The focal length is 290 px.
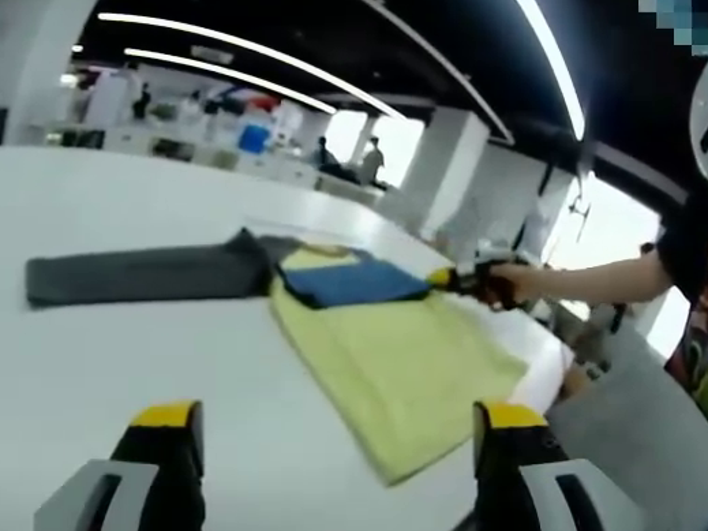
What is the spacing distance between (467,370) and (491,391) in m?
0.044

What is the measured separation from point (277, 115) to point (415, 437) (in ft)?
22.081

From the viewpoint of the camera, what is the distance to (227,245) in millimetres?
395

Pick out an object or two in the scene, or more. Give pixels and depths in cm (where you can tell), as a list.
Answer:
- pale yellow template (400, 365): 29.5 cm
- white table (11, 358)

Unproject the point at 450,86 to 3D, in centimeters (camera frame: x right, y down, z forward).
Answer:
(147.7, -267.8, 356.6)

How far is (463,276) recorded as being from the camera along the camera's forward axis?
0.509 metres

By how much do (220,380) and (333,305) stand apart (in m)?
0.187

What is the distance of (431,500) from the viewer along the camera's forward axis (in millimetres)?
149

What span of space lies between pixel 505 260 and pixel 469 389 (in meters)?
0.300

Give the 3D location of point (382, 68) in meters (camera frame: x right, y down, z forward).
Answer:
(0.511, -3.186, 3.902)

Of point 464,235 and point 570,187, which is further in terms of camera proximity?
point 464,235

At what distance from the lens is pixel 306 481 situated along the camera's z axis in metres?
0.137

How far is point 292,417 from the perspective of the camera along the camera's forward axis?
0.182m

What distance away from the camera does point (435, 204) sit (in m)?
4.383

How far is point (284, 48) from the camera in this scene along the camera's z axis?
3.935 metres

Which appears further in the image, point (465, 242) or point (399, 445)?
point (465, 242)

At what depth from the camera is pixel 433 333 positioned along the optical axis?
40.0cm

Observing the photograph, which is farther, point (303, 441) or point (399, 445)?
point (399, 445)
